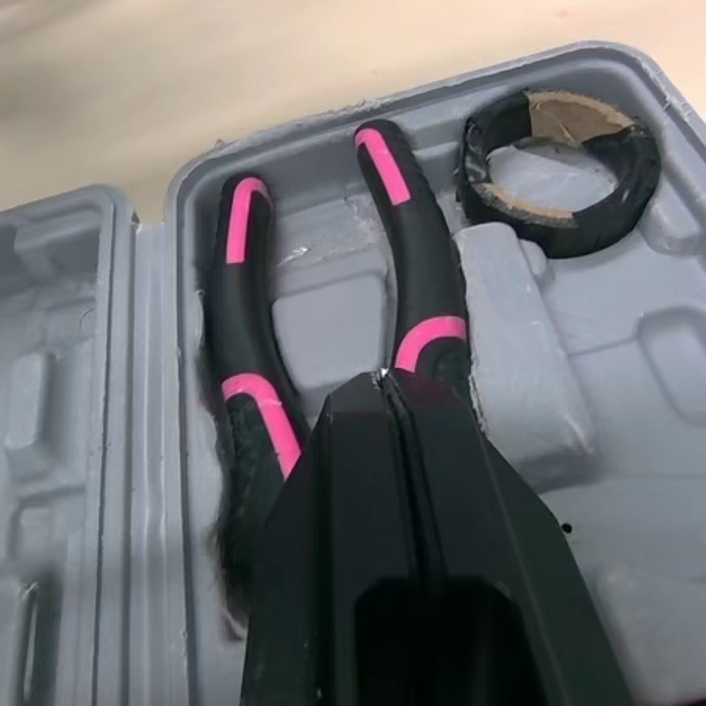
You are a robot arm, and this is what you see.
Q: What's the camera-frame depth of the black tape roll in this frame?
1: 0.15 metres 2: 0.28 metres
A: 1: 0.15 metres
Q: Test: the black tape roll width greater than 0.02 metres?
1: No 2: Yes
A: 2: Yes
